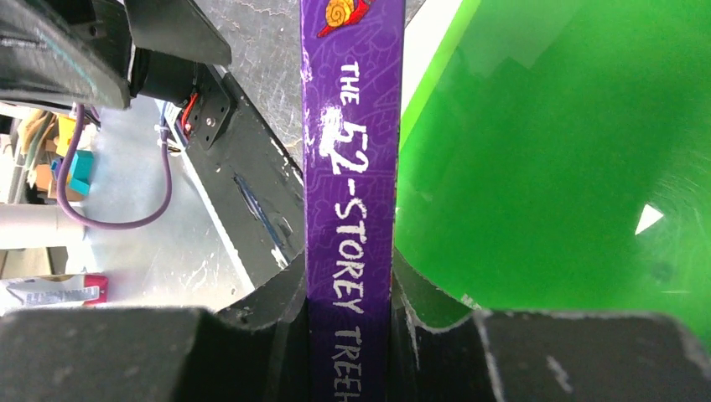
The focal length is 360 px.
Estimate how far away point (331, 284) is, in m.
0.09
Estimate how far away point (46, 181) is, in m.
0.79
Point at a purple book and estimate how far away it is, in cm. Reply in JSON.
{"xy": [351, 28], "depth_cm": 7.1}
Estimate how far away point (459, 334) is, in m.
0.04
